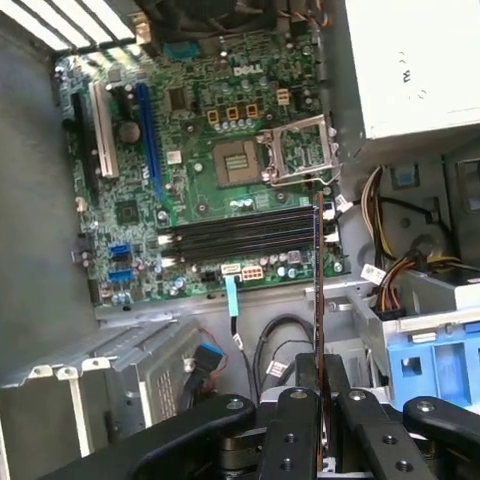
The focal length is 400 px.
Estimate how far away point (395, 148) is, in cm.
26.9
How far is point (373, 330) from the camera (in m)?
0.256
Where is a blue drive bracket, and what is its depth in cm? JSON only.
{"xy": [474, 365], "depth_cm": 21.8}
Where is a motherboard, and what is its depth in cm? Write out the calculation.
Pixel: (203, 152)
Edges: (74, 181), (335, 153)
Apparent span = sqrt((335 - 74)^2 + (181 - 153)^2) = 262 px
Physical span: about 24.8 cm
Depth = focal length * physical span / apparent span = 400 * 24.8 / 262 = 37.9 cm
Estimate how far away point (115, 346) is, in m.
0.289
